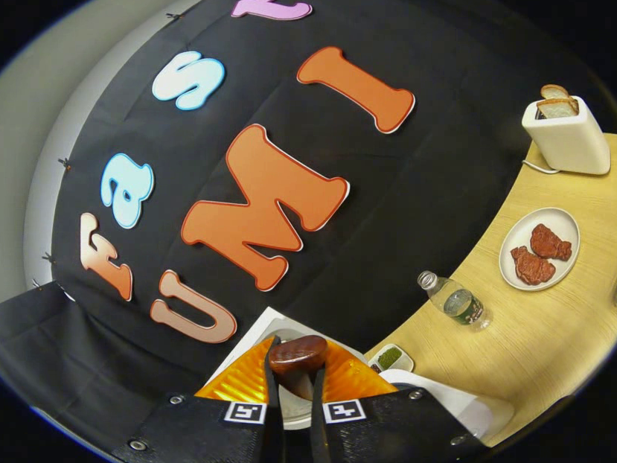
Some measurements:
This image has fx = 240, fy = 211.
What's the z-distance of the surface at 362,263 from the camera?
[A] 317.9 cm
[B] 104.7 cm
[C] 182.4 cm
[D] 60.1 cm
D
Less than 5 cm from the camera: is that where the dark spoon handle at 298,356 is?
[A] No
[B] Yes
A
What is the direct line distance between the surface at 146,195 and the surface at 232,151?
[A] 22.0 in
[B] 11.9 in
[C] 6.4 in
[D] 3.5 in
B
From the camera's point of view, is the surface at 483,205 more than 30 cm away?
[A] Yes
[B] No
A
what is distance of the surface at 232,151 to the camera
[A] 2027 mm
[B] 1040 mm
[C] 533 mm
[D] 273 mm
C
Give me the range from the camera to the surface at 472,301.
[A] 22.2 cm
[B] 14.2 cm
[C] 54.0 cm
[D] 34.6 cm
D
